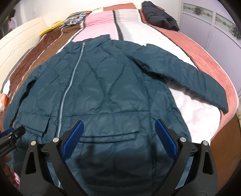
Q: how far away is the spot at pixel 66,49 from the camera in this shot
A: That's 34.8 centimeters.
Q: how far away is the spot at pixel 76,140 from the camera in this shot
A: That's 8.3 centimeters.
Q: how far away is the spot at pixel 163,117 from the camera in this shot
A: That's 16.7 centimeters.
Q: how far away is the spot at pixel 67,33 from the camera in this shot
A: That's 74.1 centimeters.
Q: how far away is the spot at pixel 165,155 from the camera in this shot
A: That's 11.9 centimeters.
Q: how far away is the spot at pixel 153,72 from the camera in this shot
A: That's 21.3 centimeters.
